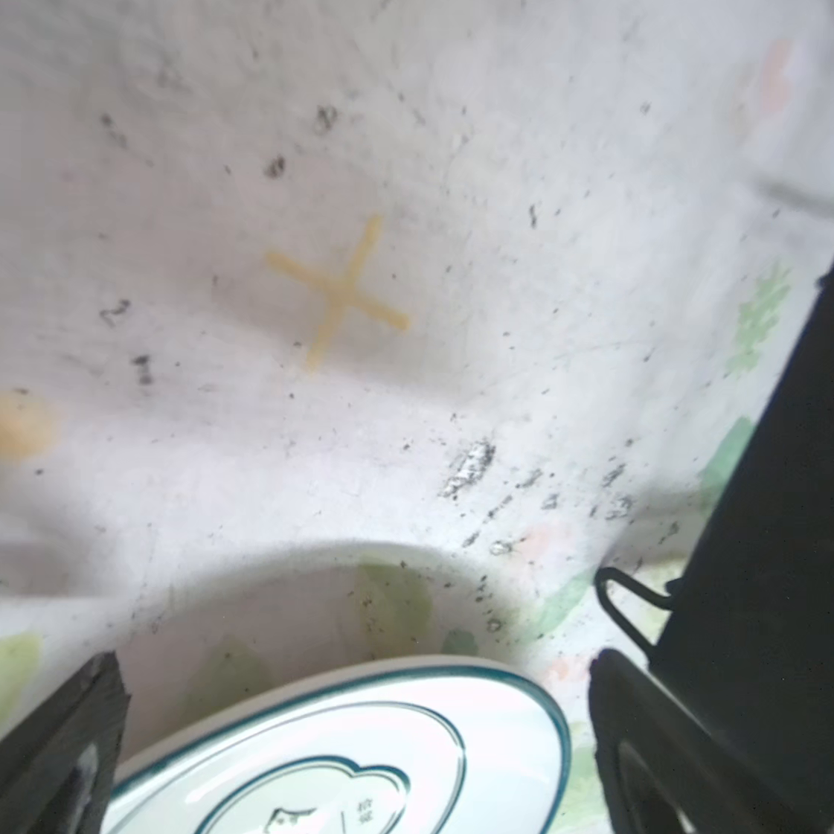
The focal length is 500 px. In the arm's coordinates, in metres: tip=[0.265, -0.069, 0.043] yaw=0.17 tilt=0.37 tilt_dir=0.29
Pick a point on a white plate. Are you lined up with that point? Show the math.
White plate: at (400, 759)
Where the gripper would land: (304, 559)
Gap right in the image ~ 0.028 m
Gap up in the image ~ -0.085 m
Image right, in the arm's axes = (cos(yaw), sin(yaw)) = (cos(0.17), sin(0.17)) = (0.986, 0.169)
Image up, in the arm's axes = (-sin(yaw), cos(yaw)) = (-0.169, 0.986)
Move = gap right * image right + gap up * image up = 0.028 * (0.986, 0.169) + (-0.085) * (-0.169, 0.986) = (0.042, -0.079) m
New position = tip + move = (0.265, -0.069) + (0.042, -0.079) = (0.307, -0.148) m
Length of the move = sqrt(0.042**2 + (-0.079)**2) = 0.089 m
Lined up (within 0.02 m)? 0.089 >= 0.02, so no
